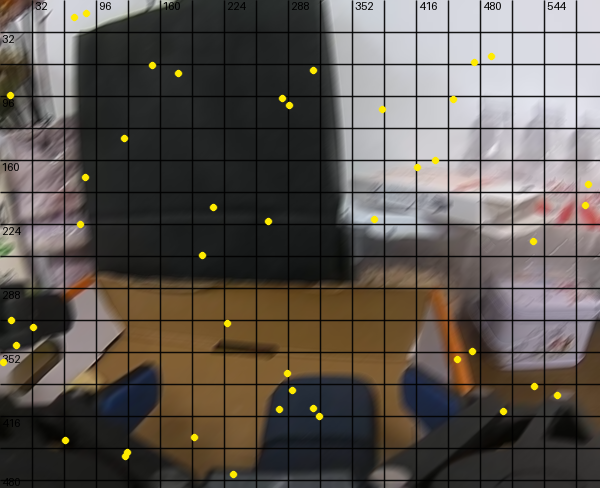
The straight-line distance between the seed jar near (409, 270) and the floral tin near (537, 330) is 0.126 meters.
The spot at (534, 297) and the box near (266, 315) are 0.234 meters apart.
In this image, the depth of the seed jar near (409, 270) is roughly 0.305 meters.
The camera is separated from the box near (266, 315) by 0.315 meters.
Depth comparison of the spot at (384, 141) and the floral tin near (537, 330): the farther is the spot at (384, 141).
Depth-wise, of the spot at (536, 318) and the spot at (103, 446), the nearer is the spot at (103, 446).
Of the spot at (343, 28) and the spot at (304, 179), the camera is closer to the spot at (304, 179).
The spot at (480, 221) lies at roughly 0.235 meters from the camera.
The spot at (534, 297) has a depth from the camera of 0.269 meters.
